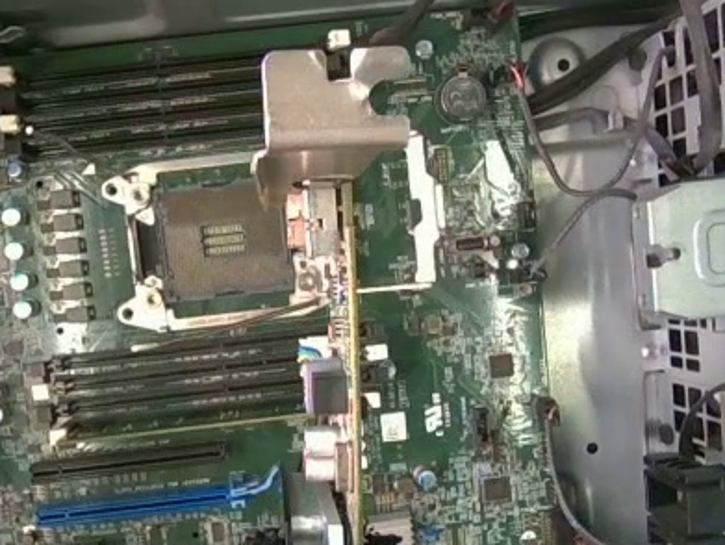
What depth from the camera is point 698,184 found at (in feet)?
0.896

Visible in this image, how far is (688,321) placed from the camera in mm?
347

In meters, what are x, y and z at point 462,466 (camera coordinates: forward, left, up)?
(0.342, -0.047, -0.091)

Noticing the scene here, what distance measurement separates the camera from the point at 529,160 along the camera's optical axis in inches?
13.71

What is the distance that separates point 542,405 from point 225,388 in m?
0.146

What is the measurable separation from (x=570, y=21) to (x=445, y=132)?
84mm

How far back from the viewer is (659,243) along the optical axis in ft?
0.888

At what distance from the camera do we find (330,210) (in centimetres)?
14.9

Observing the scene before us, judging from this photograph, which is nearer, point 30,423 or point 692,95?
point 30,423

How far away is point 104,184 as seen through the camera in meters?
0.321

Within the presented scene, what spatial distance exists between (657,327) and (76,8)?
0.983 ft

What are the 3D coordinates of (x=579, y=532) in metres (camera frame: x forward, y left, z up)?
(0.348, -0.103, -0.124)

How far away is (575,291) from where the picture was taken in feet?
1.198

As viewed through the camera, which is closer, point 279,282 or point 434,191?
point 434,191

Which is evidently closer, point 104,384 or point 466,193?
point 104,384

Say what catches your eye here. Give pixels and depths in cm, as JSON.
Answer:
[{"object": "motherboard", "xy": [471, 377], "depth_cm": 34.3}, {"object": "CPU socket", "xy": [204, 245], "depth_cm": 32.6}]

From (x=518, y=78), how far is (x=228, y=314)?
162 mm

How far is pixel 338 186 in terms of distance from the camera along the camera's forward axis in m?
0.150
